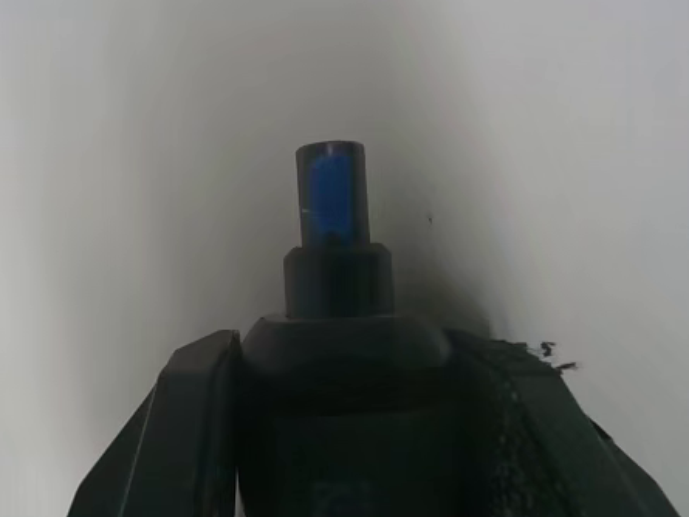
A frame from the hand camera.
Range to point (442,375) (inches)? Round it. ~3 in
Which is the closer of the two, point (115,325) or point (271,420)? Point (271,420)
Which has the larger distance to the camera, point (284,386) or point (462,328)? Point (462,328)
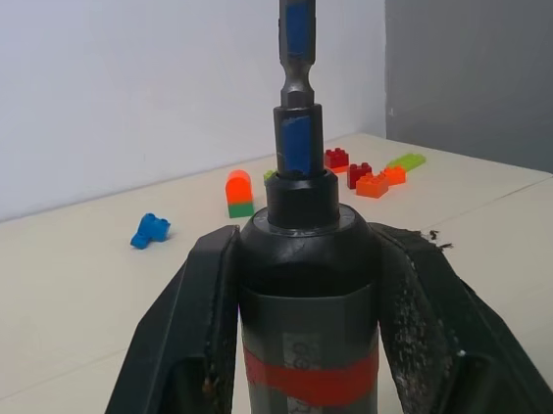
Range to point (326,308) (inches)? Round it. ~3 in
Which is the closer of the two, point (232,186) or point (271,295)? Point (271,295)
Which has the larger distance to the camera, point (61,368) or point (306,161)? Point (61,368)
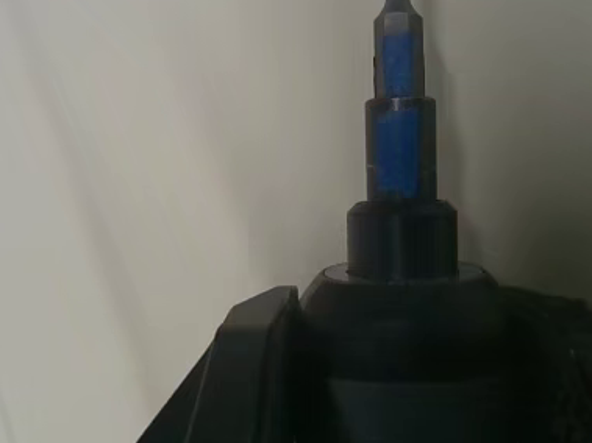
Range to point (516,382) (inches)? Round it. ~3 in
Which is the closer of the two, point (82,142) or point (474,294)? Point (474,294)
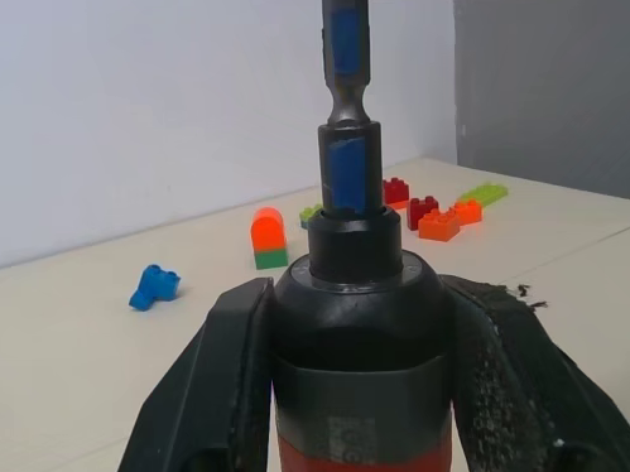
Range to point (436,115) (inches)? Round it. ~32 in
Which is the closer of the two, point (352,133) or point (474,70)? Point (352,133)
